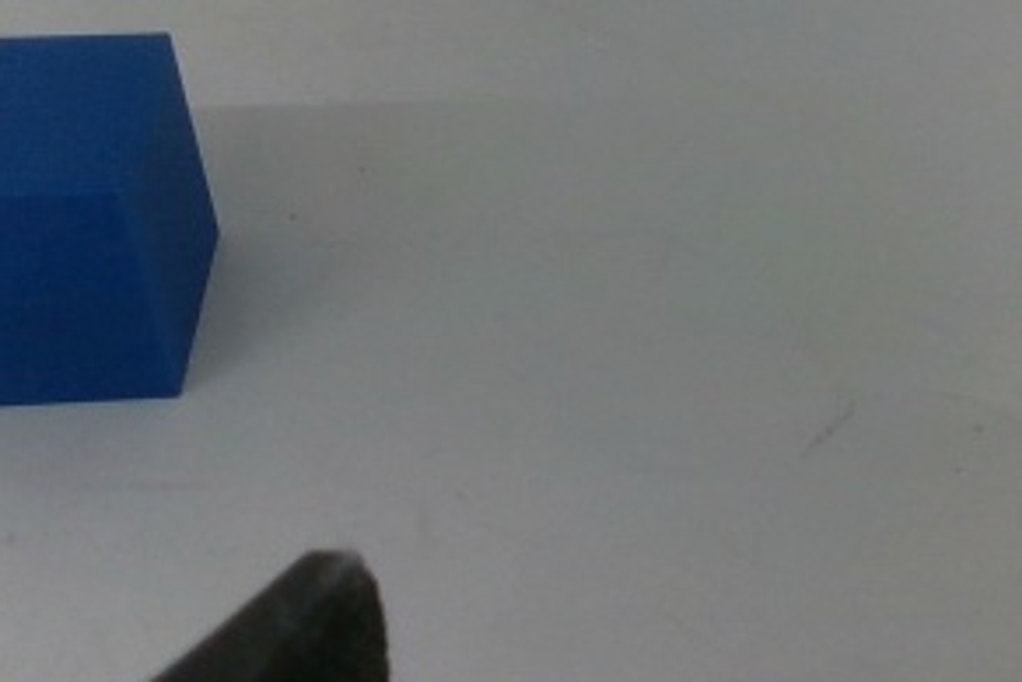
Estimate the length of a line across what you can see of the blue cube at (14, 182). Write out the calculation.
Real span ~ 6.9 cm
Edges: (8, 39), (24, 403)
Apparent span = sqrt((24 - 8)**2 + (403 - 39)**2) = 364 px
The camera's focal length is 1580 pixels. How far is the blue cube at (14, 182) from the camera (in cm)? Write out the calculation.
Depth = focal length * real span / apparent span = 1580 * 6.9 / 364 = 30.0 cm
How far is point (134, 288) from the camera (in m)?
0.29
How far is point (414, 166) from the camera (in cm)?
36.4
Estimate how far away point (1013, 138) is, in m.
0.38
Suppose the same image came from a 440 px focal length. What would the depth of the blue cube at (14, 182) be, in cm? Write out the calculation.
Depth = focal length * real span / apparent span = 440 * 6.9 / 364 = 8.3 cm
